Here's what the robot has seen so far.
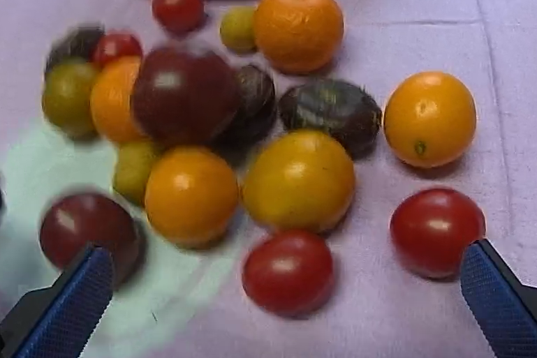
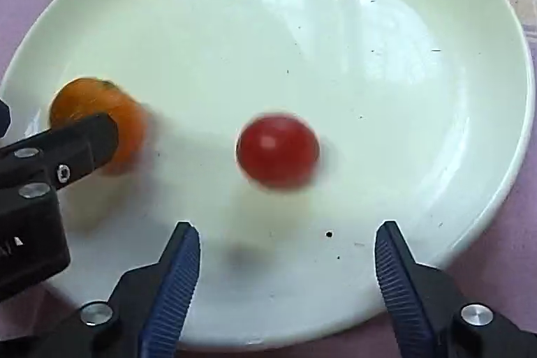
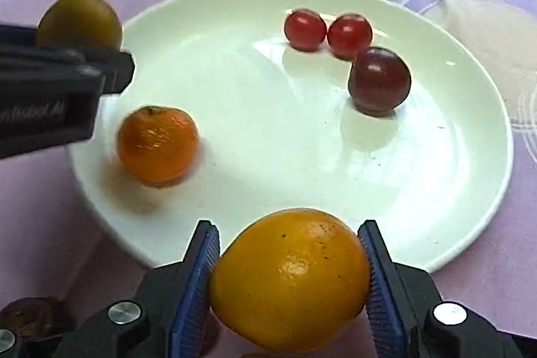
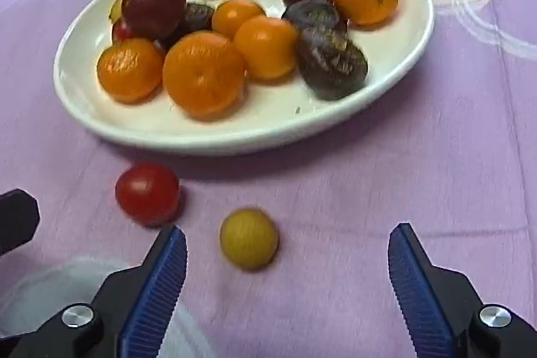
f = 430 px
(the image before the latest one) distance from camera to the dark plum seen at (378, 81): 0.250m
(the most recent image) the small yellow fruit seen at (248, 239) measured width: 0.026m
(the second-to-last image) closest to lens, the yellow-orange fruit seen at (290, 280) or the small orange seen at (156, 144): the yellow-orange fruit
